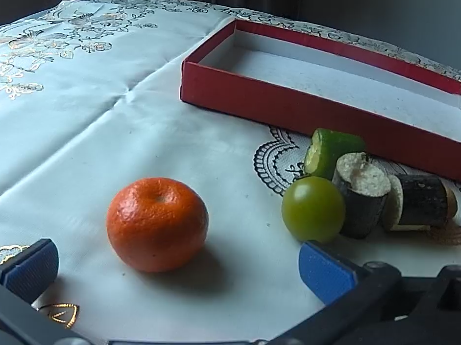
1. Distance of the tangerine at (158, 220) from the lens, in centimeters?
I'd estimate 15 cm.
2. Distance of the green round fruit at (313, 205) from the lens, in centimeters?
I'd estimate 17 cm.
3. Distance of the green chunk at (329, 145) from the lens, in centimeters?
I'd estimate 21 cm.
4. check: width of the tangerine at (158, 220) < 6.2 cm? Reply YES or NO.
YES
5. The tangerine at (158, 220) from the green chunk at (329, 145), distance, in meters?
I get 0.12 m.
